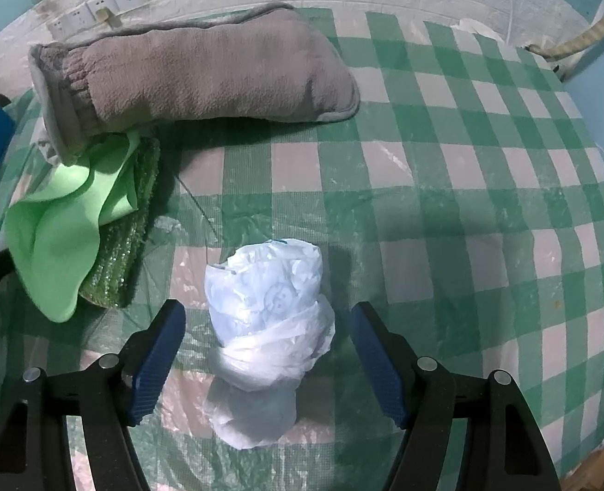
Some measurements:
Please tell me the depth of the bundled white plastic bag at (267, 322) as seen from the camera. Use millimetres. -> 99 mm from the camera.
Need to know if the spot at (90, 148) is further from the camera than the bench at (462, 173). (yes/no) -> No
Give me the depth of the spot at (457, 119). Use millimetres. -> That's 182 mm.
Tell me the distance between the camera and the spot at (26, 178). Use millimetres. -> 147 mm.
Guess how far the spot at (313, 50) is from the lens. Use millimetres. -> Roughly 158 mm.
